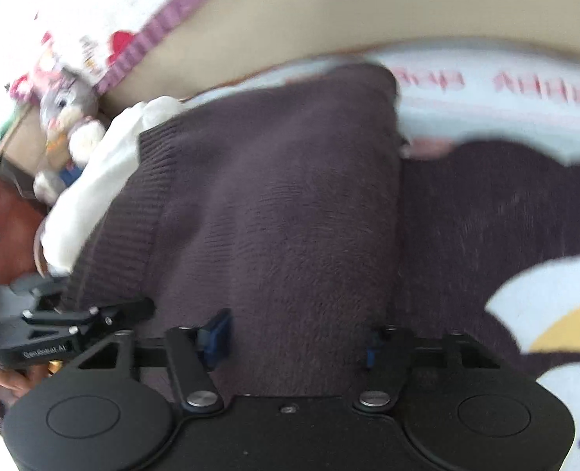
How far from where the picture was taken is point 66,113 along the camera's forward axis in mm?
613

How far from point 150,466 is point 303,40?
48.2 cm

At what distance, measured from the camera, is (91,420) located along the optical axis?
4.1 cm

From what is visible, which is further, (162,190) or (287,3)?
(287,3)

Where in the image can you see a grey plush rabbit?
(69, 110)

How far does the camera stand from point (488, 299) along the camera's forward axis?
0.135 meters

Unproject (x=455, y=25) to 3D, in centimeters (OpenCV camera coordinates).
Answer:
(20.1, -26.0, 24.8)

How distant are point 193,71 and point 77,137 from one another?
0.374 m

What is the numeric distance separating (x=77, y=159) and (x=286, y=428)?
2.736ft

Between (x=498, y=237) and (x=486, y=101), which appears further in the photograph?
(x=486, y=101)

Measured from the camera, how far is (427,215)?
180 mm

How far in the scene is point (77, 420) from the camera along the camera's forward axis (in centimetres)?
3.9

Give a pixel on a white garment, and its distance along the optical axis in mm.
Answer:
[96, 188], 417 mm

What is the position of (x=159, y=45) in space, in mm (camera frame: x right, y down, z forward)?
(-263, -394, 466)

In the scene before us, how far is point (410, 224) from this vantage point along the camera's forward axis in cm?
18.3

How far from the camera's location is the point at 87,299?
0.185 m

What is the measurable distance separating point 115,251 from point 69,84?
825 mm

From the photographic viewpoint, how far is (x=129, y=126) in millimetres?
468

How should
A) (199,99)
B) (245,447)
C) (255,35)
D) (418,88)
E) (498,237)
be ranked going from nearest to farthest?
1. (245,447)
2. (498,237)
3. (418,88)
4. (255,35)
5. (199,99)
